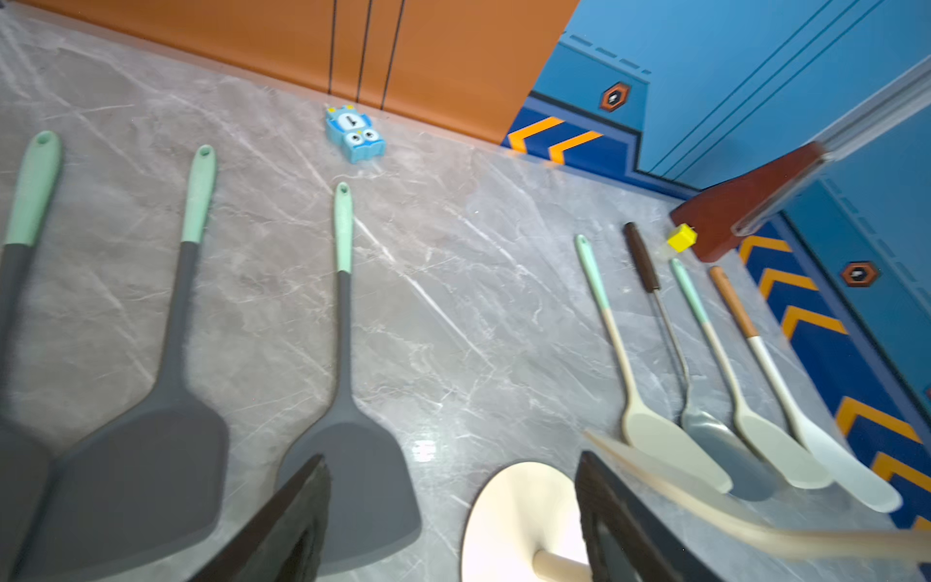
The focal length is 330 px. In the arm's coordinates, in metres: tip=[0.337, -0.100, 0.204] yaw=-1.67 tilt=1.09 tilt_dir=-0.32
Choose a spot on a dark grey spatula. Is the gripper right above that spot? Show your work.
Dark grey spatula: pixel (362, 478)
Going straight down, the gripper lands at: (363, 494)
Error right in the image ≈ -0.001 m
Error up in the image ≈ 0.009 m
Image right, in the arm's axes = (cos(yaw), sin(yaw)) = (cos(-1.67), sin(-1.67)) = (-0.099, -0.995)
Image up, in the arm's axes = (-sin(yaw), cos(yaw)) = (0.995, -0.099)
Move = error right × image right + error up × image up = -0.001 × (-0.099, -0.995) + 0.009 × (0.995, -0.099) = (0.009, 0.000) m
New position = tip + move = (0.337, -0.100) + (0.009, 0.000) = (0.346, -0.100) m
Length of the move = √(0.009² + 0.000²) = 0.009 m
Lined up (within 0.02 m)? 0.009 < 0.02, so yes
